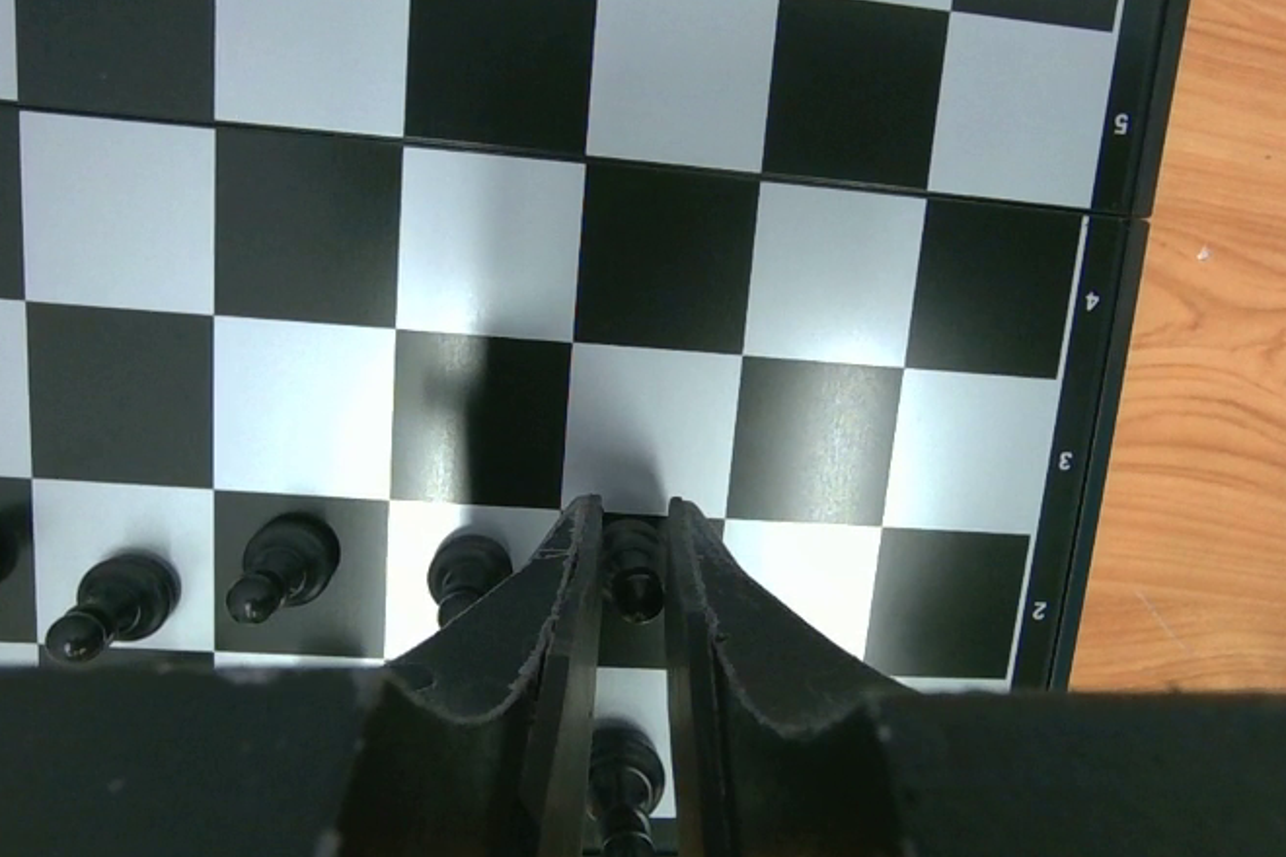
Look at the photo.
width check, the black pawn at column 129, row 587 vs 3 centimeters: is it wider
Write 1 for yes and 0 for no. 0
